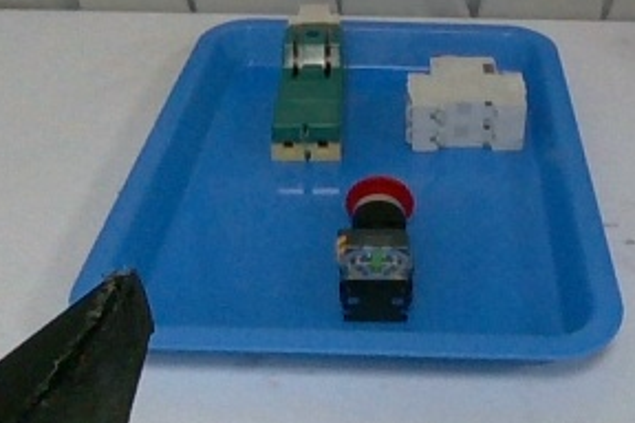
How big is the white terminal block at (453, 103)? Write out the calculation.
Physical size ~ 7.6 cm
Edge pixels: (406, 103), (525, 103)
Size in pixels = 525 - 406 = 119 px
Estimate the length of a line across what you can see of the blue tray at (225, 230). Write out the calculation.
Physical size ~ 26.4 cm
Edge pixels: (127, 182), (594, 195)
Size in pixels = sqrt((594 - 127)**2 + (195 - 182)**2) = 467 px
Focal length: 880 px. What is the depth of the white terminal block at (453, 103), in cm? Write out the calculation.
Distance from the camera = focal length * physical size / size in pixels = 880 * 7.6 / 119 = 56.2 cm
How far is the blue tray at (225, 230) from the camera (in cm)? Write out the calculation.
Distance from the camera = focal length * physical size / size in pixels = 880 * 26.4 / 467 = 49.7 cm
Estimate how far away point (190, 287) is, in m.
0.472
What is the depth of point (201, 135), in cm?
58.6
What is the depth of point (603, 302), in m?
0.427
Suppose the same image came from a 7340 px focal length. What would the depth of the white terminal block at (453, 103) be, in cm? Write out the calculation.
Distance from the camera = focal length * physical size / size in pixels = 7340 * 7.6 / 119 = 468.8 cm
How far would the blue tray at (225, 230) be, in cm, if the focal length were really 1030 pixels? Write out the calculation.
Distance from the camera = focal length * physical size / size in pixels = 1030 * 26.4 / 467 = 58.2 cm
